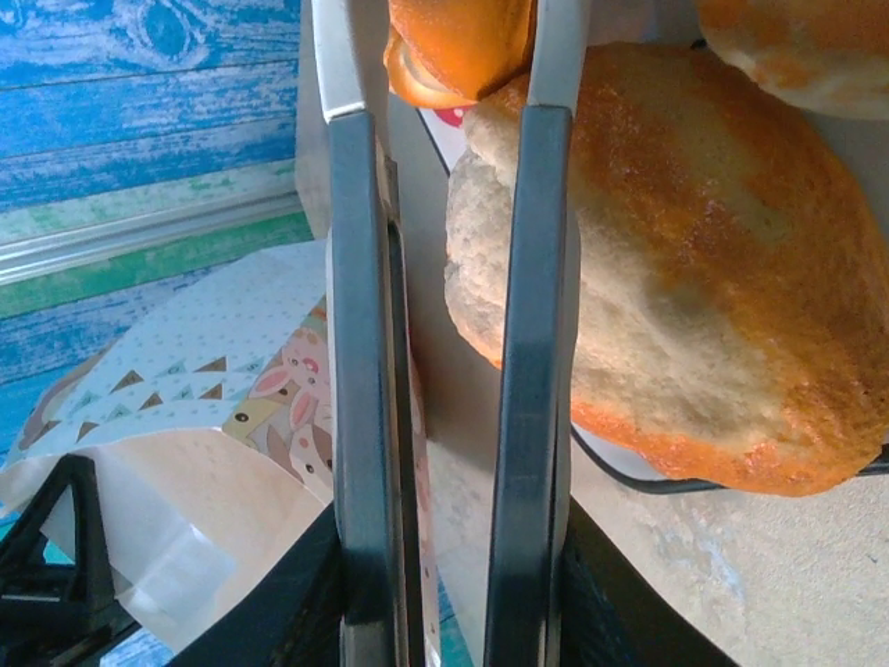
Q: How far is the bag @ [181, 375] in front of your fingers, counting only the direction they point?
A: 15.3cm.
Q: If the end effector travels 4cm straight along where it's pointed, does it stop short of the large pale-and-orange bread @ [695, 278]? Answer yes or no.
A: No.
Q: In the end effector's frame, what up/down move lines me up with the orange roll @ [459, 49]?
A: 7.3cm up.
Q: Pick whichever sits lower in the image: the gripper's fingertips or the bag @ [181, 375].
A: The gripper's fingertips.
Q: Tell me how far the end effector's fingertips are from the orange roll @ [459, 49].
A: 10.5cm.
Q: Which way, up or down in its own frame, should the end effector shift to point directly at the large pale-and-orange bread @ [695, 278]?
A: Up.
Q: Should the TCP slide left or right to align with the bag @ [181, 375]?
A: Left.
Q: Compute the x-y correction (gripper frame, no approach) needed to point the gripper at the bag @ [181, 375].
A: 13.2cm left / 7.0cm down.
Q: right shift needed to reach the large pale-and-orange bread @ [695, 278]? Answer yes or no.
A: Yes.
